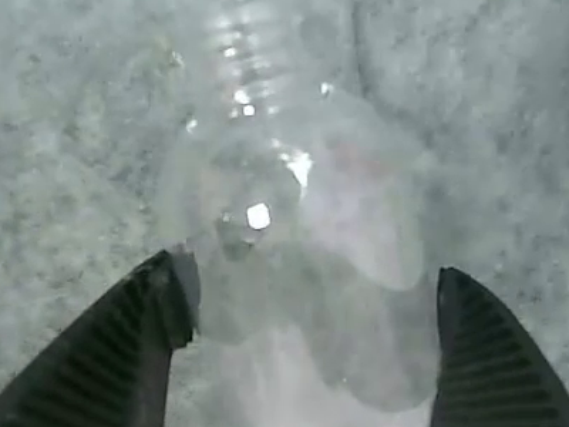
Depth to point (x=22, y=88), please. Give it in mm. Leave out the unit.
117
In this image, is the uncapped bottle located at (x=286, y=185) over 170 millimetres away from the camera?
no
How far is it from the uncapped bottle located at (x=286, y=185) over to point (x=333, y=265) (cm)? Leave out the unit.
1.9
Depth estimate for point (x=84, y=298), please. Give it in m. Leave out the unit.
0.134
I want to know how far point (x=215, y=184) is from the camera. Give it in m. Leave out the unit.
0.121
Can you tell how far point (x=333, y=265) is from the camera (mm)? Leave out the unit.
126
